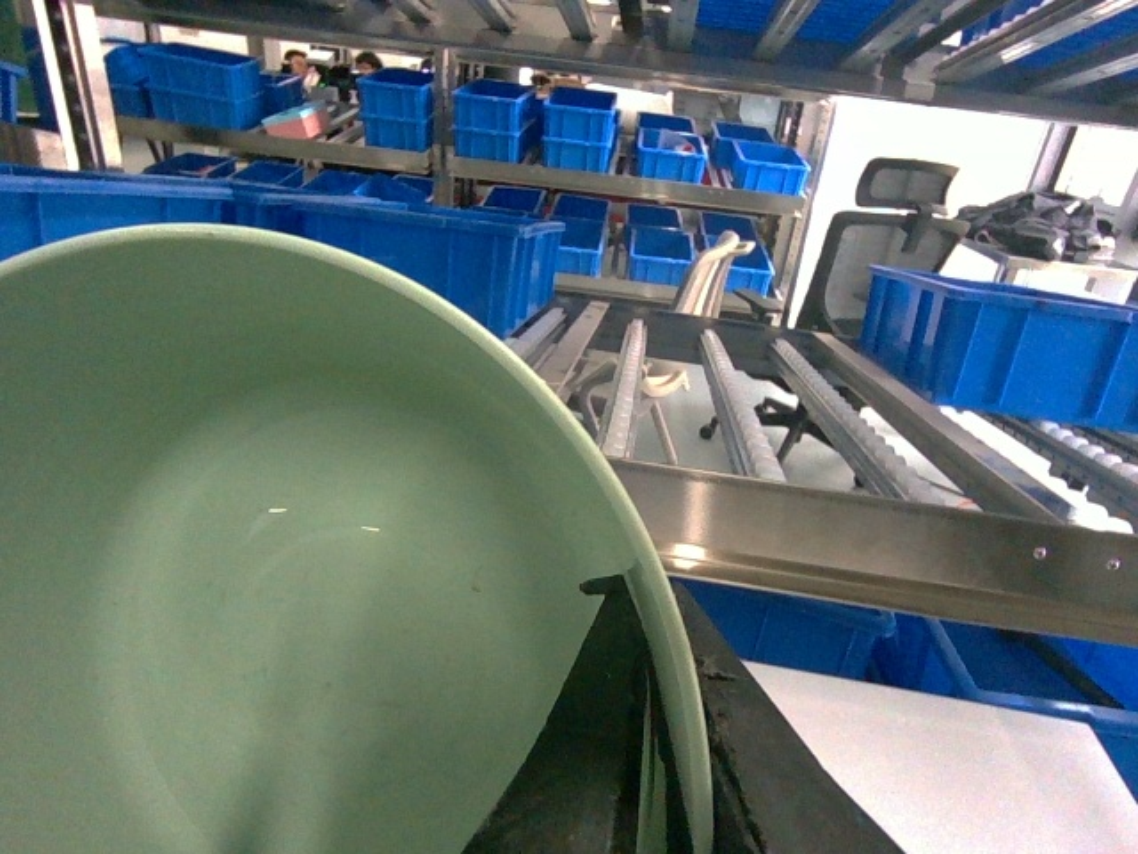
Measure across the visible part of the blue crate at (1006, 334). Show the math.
Physical span ≈ 17.5 cm
Endpoints: (994, 411), (1014, 288)
Apparent span = √((1014 − 994)² + (411 − 288)²) = 125 px
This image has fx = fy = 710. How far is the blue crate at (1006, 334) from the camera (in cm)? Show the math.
Depth = focal length × physical span ÷ apparent span = 710 × 17.5 ÷ 125 = 99.4 cm
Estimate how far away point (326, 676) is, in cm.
11.9
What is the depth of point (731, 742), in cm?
6.9
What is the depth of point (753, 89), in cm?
148.0
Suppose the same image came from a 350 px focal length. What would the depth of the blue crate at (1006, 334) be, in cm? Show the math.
Depth = focal length × physical span ÷ apparent span = 350 × 17.5 ÷ 125 = 49.0 cm
